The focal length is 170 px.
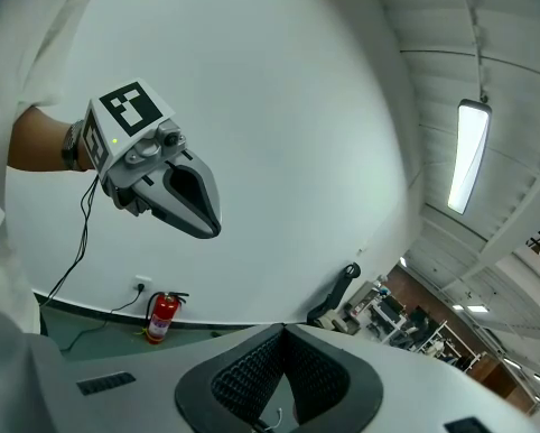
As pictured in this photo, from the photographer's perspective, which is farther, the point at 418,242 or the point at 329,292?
the point at 418,242

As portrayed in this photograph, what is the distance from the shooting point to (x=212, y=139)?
2.180 feet

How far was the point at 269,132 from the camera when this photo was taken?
2.453 ft

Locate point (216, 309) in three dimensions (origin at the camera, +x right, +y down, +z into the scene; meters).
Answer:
(-0.402, 0.664, 1.106)

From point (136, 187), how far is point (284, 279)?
1.277m

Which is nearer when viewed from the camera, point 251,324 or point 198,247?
point 198,247

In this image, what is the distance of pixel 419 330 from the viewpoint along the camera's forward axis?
139.14 inches

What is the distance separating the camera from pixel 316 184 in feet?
3.262

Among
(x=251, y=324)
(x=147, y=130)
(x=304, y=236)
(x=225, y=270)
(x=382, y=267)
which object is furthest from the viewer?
(x=382, y=267)

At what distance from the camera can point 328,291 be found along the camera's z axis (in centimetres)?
179.0

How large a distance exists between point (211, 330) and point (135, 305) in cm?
65.0

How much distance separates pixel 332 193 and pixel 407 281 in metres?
6.126

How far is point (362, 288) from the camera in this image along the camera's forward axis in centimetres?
233.8

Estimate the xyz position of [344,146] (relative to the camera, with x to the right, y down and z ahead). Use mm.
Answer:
(442, -436, 950)

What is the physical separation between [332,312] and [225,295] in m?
1.271

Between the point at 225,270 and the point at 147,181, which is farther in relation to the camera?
the point at 225,270

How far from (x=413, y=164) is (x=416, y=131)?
0.359 meters

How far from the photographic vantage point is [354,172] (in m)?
1.085

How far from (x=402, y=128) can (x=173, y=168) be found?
5.347 feet

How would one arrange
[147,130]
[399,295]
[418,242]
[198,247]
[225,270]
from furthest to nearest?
[399,295] > [418,242] > [225,270] > [198,247] > [147,130]

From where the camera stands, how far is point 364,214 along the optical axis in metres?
1.379

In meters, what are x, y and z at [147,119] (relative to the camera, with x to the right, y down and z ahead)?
(-0.137, -0.111, 0.159)

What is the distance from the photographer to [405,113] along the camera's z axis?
3.376 feet
